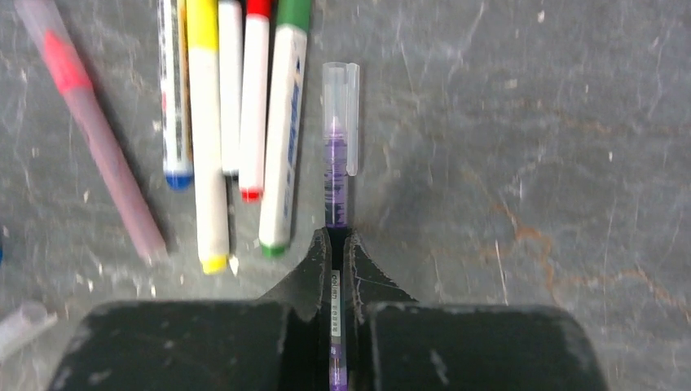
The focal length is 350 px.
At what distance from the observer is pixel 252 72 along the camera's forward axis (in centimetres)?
13.8

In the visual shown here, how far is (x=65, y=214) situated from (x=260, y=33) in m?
0.124

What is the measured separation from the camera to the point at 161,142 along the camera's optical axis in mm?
155

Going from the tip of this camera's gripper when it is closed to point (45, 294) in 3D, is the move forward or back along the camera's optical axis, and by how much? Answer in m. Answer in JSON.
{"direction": "forward", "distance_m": 0.020}

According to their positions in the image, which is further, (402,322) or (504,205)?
(504,205)

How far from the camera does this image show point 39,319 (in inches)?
6.70

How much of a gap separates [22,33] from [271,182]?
12.9cm

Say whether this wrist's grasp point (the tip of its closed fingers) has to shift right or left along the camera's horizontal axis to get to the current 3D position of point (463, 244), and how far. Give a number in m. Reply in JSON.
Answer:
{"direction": "right", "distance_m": 0.053}

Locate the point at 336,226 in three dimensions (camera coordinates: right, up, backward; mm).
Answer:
(-3, -12, -148)

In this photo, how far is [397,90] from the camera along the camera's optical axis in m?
0.145

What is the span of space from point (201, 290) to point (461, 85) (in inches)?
5.75

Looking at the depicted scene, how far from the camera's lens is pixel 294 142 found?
0.476 ft

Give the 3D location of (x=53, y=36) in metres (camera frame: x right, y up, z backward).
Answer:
(-0.120, 0.066, -0.144)

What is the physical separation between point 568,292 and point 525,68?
9.7cm

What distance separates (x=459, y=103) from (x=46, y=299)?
212 millimetres

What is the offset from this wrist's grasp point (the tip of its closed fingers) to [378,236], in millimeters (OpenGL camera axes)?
(17, -1, -4)

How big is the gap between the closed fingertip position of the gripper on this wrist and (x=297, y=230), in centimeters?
2.0

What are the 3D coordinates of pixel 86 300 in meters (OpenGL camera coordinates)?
(-0.124, -0.050, -0.168)

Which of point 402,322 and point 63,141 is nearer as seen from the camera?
point 402,322

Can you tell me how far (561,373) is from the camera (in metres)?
0.030

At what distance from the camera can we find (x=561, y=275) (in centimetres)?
15.1

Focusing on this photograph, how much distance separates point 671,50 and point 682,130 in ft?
0.104

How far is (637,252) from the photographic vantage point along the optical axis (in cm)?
14.7

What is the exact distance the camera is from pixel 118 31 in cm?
15.0

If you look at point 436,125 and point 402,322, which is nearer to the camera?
point 402,322
